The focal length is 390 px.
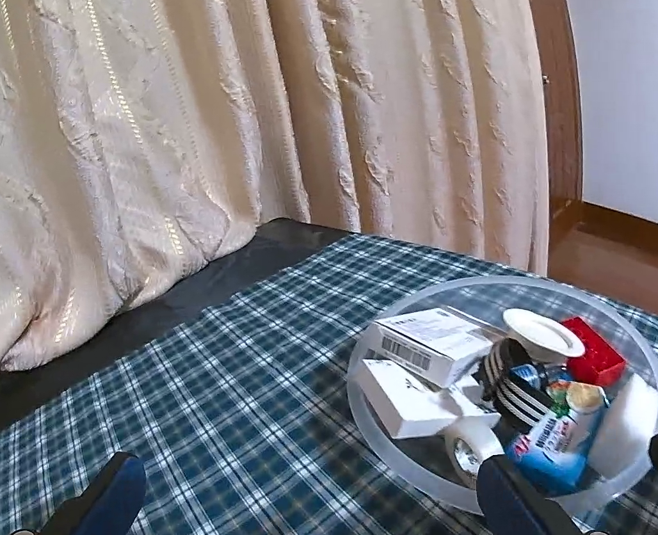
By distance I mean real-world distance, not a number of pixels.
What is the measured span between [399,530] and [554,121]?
80.09 inches

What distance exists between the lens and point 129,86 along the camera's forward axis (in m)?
0.460

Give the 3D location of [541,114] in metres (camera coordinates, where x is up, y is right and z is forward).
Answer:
(0.536, 0.696, 1.108)

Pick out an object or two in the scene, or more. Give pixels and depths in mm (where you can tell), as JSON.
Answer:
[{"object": "black striped band", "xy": [520, 393]}, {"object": "white sponge", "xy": [628, 419], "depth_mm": 151}, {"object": "blue plaid tablecloth", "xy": [244, 419], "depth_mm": 268}, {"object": "red toy brick", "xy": [593, 347], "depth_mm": 239}, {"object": "blue snack packet", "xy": [555, 451], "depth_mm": 174}, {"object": "cream curtain", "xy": [116, 131], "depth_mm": 442}]

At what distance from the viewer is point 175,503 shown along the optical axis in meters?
0.205

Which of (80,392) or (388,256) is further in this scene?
(388,256)

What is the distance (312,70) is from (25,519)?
67.0 centimetres

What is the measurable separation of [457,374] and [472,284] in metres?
0.128

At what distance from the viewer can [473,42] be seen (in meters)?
0.931

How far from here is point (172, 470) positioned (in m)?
0.231

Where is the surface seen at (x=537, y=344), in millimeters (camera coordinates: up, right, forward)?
(-43, 133, 223)

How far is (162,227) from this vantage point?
504 millimetres

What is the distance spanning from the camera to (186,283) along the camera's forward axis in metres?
0.518

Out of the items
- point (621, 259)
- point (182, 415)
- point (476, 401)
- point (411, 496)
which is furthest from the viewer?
point (621, 259)

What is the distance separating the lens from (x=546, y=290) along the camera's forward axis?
0.305 metres

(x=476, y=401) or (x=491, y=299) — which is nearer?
(x=476, y=401)

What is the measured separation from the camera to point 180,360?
1.161 ft

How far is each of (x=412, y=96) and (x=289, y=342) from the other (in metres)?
0.715
